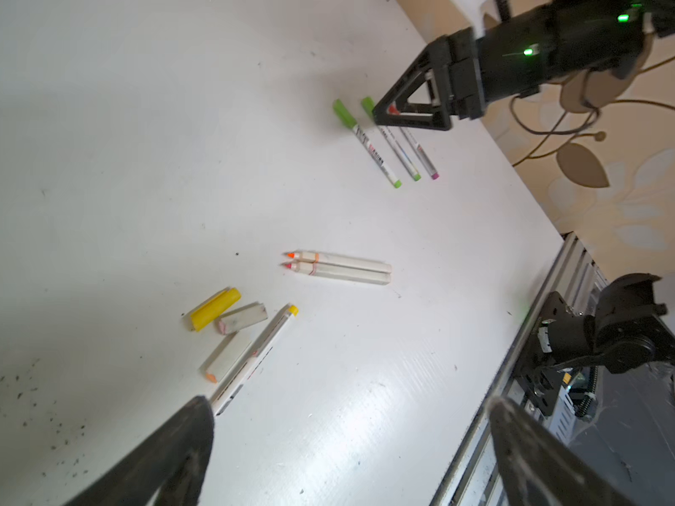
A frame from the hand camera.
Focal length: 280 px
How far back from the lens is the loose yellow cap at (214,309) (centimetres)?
23.8 centimetres
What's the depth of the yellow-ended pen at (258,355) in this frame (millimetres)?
240 millimetres
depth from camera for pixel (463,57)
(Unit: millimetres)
224 millimetres
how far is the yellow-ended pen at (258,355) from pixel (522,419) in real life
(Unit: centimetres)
20.4 centimetres
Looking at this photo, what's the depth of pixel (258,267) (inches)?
10.8 inches
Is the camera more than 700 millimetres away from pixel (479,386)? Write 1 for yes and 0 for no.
0
